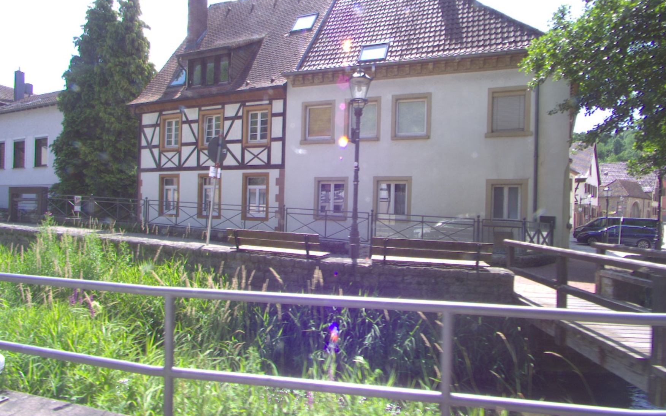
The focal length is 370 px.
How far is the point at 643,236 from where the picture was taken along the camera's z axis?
2370cm

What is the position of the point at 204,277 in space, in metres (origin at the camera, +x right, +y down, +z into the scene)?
(-2.50, 1.30, 7.28)

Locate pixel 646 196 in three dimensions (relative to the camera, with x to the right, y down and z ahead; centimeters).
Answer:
(5448, -199, 6470)

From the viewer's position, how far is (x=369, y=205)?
13778 mm

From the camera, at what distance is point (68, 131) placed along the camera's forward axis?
19.6 metres

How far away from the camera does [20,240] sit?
10.3m

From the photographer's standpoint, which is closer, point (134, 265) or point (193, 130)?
point (134, 265)

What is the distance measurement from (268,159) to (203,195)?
3.71 metres

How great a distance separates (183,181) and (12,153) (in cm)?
1672

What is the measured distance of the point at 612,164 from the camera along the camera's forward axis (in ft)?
242

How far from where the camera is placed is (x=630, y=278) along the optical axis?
577cm

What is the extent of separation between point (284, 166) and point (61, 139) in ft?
45.5

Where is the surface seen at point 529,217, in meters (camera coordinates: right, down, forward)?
(6.35, 0.28, 12.04)

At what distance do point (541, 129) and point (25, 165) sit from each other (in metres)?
29.6

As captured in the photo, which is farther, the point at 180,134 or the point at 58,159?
the point at 58,159

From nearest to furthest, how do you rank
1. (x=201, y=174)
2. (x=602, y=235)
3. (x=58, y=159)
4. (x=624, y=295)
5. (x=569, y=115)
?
(x=624, y=295)
(x=569, y=115)
(x=201, y=174)
(x=58, y=159)
(x=602, y=235)

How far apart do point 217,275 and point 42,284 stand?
155 inches

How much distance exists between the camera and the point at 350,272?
21.4 feet

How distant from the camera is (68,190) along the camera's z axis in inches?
774

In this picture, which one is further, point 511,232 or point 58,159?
point 58,159

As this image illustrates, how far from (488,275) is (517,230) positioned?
686cm

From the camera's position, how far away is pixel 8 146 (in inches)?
990

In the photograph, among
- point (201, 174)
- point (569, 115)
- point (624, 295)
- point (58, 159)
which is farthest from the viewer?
point (58, 159)
